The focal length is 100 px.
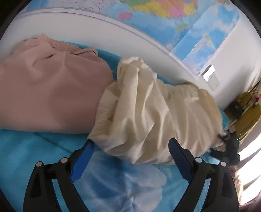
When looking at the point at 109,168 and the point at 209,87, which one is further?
the point at 209,87

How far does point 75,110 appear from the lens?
11.8 centimetres

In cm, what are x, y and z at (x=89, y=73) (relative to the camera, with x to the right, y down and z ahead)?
(-7.4, -6.9, 16.0)

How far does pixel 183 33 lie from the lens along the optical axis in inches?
9.28

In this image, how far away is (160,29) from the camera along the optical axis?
22.9 centimetres

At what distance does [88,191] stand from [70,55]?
0.785 feet

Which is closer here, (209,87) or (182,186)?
(182,186)

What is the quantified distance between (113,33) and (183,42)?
0.250m

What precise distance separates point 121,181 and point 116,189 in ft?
0.047

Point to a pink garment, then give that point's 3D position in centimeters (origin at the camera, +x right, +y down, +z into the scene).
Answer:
[48, 85], at (-11.7, -3.8, 10.5)

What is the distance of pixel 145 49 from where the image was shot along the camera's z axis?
0.937 feet

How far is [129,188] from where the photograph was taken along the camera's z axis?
116 mm

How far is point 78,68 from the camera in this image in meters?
0.150

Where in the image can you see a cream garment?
(147, 114)

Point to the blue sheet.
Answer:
(40, 154)

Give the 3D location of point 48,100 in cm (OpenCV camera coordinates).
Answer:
(-10.8, -1.5, 9.9)

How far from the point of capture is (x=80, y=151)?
0.078 metres

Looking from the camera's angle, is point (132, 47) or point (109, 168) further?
point (132, 47)

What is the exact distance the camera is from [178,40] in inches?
10.19

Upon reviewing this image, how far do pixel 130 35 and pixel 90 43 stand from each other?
0.410 feet
